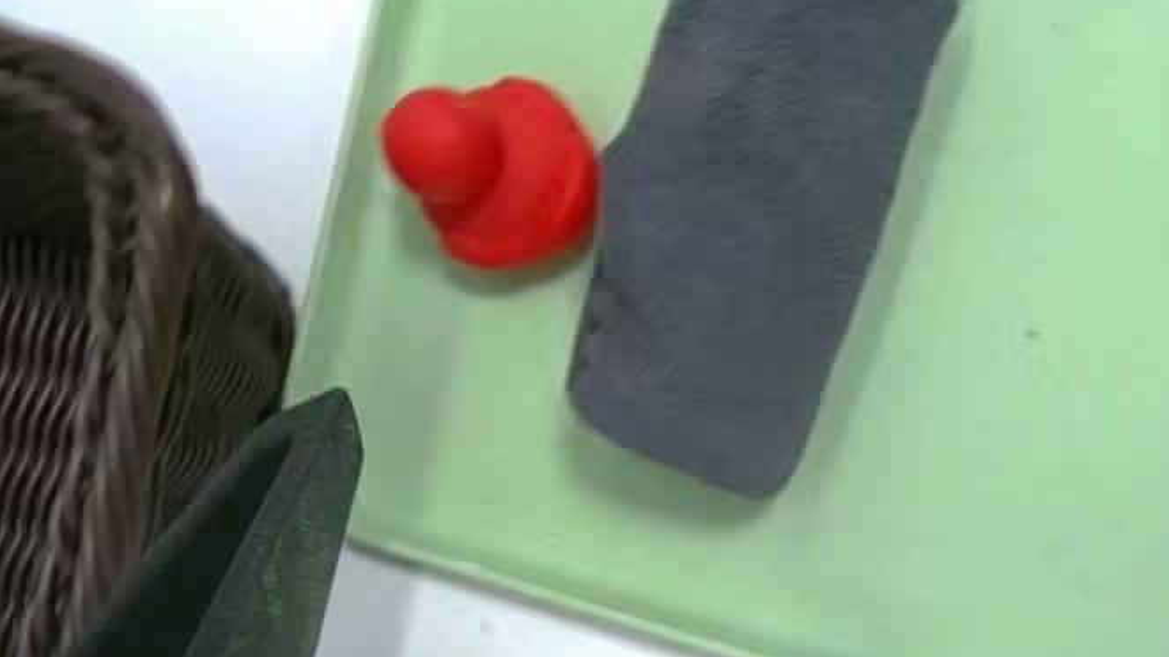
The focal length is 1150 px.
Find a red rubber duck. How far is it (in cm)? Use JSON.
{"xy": [489, 154], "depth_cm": 26.5}
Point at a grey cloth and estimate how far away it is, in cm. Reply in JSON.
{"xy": [813, 7], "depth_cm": 22.1}
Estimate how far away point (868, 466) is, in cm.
26.8
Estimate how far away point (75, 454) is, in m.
0.215
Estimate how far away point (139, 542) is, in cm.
21.8
